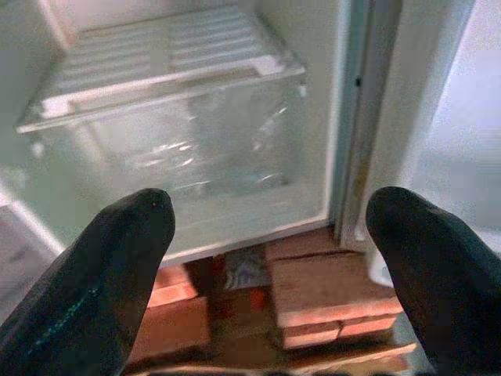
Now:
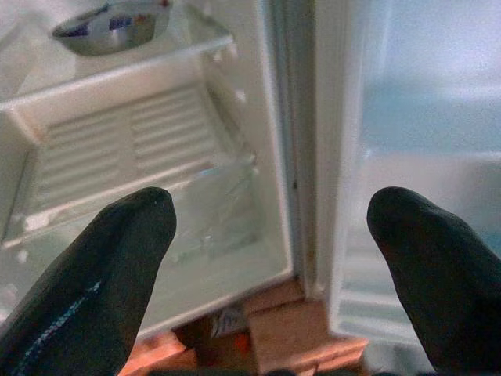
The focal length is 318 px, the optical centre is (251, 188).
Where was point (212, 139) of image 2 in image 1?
[259, 44]
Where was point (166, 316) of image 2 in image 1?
[183, 248]
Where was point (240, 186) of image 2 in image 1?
[282, 108]
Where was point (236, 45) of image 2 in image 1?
out of view
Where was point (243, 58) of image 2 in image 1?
out of view
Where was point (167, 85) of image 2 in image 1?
[210, 1]
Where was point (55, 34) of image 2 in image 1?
out of view
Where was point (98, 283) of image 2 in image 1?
on the gripper
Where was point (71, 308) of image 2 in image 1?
on the gripper
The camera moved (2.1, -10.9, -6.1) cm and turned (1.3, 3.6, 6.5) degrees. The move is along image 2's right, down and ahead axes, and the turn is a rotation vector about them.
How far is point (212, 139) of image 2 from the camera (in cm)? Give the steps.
Match in image 1: (259, 44)
Lens distortion: small
Without the rotation = (259, 44) rotated by (-1.3, -3.6, -6.5) degrees = (223, 53)
Shift in y = 53 - 139 = -86 px
Pixels from centre = 53 - 188 = -135 px
Depth = (focal length * move down - pixels from centre * move ahead) / shift = (318 * (-10.9) - (-135) * (-6.1)) / (-86) = (-3466.2 - 823.5) / (-86) = -4289.7 / (-86) = 49.9 cm
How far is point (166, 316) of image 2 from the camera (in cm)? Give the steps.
Match in image 1: (183, 248)
Lens distortion: small
Without the rotation = (183, 248) rotated by (-1.3, -3.6, -6.5) degrees = (169, 265)
Shift in y = 265 - 316 = -51 px
Pixels from centre = 265 - 188 = 77 px
Depth = (focal length * move down - pixels from centre * move ahead) / shift = (318 * (-10.9) - 77 * (-6.1)) / (-51) = (-3466.2 - (-469.7)) / (-51) = -2996.5 / (-51) = 58.8 cm
